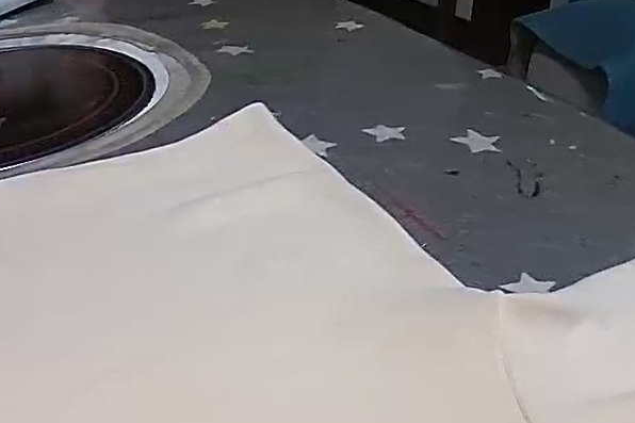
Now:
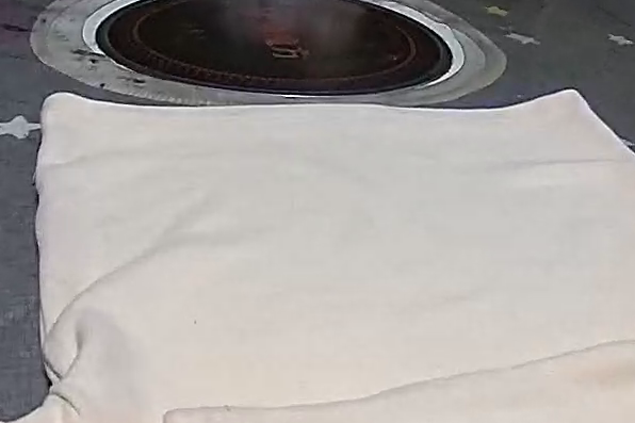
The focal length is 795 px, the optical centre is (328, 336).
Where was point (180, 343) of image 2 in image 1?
out of view
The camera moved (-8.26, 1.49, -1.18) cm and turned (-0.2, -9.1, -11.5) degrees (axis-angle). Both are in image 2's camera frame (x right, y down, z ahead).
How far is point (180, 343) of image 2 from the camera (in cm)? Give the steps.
Match in image 1: out of view, so can't triangulate
Depth by eye ≈ 23.1 cm
